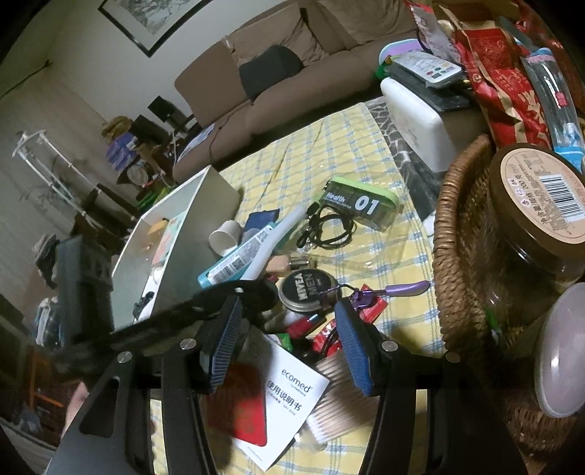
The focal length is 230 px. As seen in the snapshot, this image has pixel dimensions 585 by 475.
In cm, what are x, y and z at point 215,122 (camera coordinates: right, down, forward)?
(-49.5, -82.6, 133.3)

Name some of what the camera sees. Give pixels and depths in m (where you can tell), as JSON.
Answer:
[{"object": "wicker basket", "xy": [461, 256]}, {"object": "white open box", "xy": [176, 234]}, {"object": "black Nivea Men tin", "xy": [307, 292], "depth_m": 0.222}, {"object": "brown-lidded jar", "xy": [530, 205]}, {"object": "red card", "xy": [241, 406], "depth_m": 0.185}, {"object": "white ecomed leaflet", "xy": [293, 395], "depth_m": 0.164}]

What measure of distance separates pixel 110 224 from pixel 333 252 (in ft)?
5.97

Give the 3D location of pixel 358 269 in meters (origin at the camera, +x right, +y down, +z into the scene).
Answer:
(0.076, 0.029, 0.231)

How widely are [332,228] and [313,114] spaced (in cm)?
79.1

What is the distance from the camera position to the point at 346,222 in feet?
0.89

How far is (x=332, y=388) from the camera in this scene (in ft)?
0.50

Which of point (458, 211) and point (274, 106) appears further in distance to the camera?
point (274, 106)

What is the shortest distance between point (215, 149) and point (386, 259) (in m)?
1.07

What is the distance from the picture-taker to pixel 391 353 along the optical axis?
0.07 m

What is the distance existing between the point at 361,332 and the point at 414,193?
0.22m

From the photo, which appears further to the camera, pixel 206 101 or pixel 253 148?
pixel 206 101

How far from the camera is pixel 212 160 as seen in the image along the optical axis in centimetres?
108.7

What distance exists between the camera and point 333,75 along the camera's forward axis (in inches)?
29.61

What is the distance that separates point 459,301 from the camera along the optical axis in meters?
0.10

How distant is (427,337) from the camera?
15.2cm

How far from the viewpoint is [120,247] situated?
1.05m

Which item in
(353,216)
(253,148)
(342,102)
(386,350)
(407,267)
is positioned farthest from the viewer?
(253,148)
